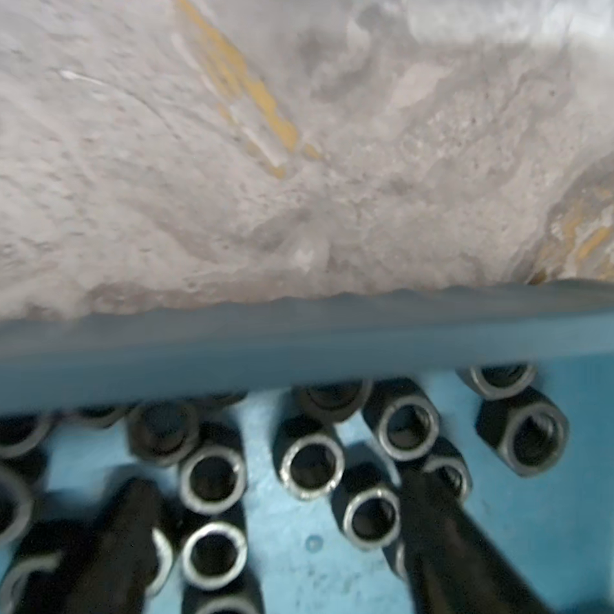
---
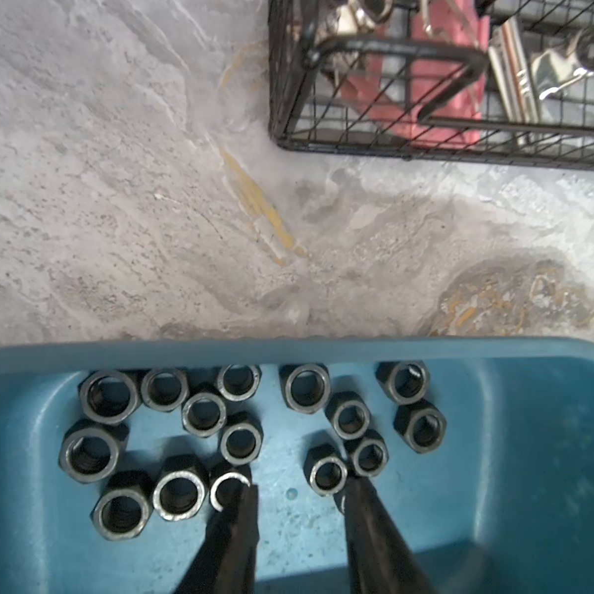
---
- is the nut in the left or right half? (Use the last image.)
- Right.
